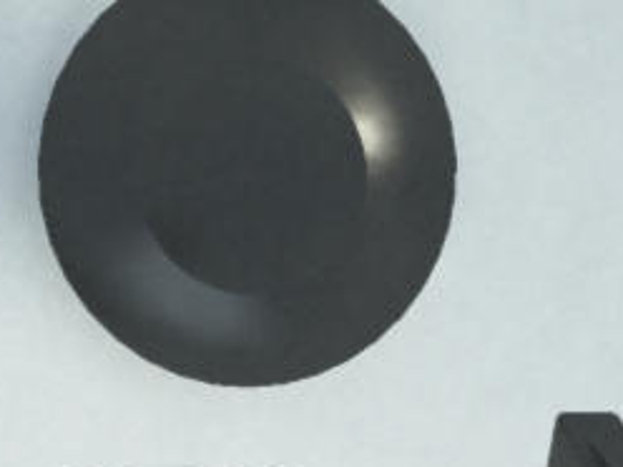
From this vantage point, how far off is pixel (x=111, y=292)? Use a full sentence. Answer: The range from the camera to pixel (x=111, y=292) is 0.319 m.
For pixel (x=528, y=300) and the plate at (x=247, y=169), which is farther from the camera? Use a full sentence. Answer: Between pixel (x=528, y=300) and the plate at (x=247, y=169), the one lying at greater depth is pixel (x=528, y=300).
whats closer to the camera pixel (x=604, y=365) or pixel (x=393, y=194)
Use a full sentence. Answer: Weighing pixel (x=604, y=365) against pixel (x=393, y=194) for camera distance, the nearer is pixel (x=393, y=194).
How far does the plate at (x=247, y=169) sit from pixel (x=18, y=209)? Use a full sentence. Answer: A straight line from pixel (x=18, y=209) to the plate at (x=247, y=169) would be 0.109 m long.
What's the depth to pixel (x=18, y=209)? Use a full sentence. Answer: From the lens, pixel (x=18, y=209) is about 0.316 m away.
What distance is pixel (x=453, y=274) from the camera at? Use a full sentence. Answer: In camera coordinates, pixel (x=453, y=274) has a depth of 0.392 m.
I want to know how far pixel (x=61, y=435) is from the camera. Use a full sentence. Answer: The camera's distance to pixel (x=61, y=435) comes out to 0.330 m.
